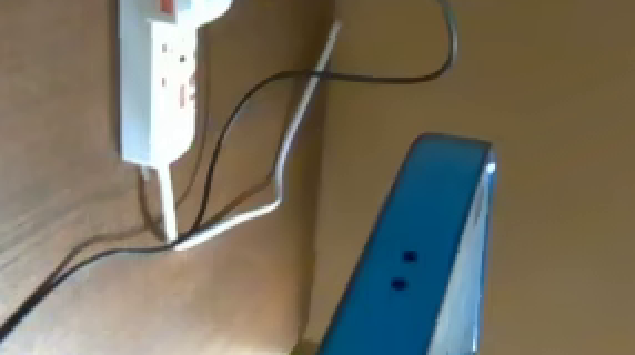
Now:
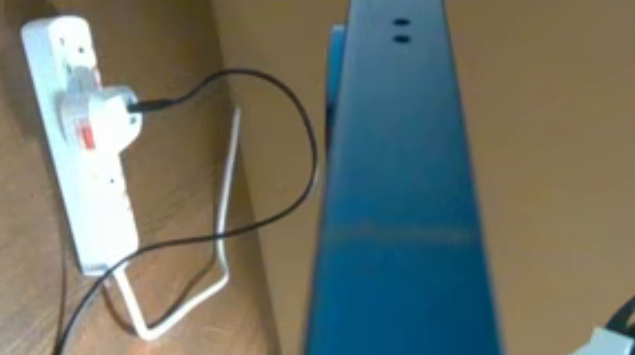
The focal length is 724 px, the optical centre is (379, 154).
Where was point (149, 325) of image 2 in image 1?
[182, 233]
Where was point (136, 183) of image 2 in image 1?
[209, 70]
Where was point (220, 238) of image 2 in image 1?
[282, 160]
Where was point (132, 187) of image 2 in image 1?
[202, 74]
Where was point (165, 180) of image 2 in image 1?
[241, 78]
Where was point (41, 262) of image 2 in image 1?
[74, 133]
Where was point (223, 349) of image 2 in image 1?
[254, 277]
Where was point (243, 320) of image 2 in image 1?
[282, 253]
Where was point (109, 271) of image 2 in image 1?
[152, 164]
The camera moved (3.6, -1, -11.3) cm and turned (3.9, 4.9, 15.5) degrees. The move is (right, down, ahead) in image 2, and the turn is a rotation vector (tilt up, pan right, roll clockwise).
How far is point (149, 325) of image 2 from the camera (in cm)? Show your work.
Match in image 1: (182, 233)
Lens distortion: small
Without the rotation = (182, 233) rotated by (-3.9, -4.9, -15.5) degrees = (148, 346)
Disparity in y = 346 - 325 = 21 px
Pixels from centre = 346 - 154 = 192 px
Depth = (focal length * move down - pixels from centre * move ahead) / disparity = (724 * (-1) - 192 * (-11.3)) / 21 = (-724 - (-2169.6)) / 21 = 1445.6 / 21 = 68.8 cm
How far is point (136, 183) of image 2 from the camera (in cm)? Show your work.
Match in image 1: (209, 70)
Lens distortion: small
Without the rotation = (209, 70) rotated by (-3.9, -4.9, -15.5) degrees = (133, 175)
Disparity in y = 175 - 183 = -8 px, too small to triangulate
Estimated depth ≈ 68.1 cm
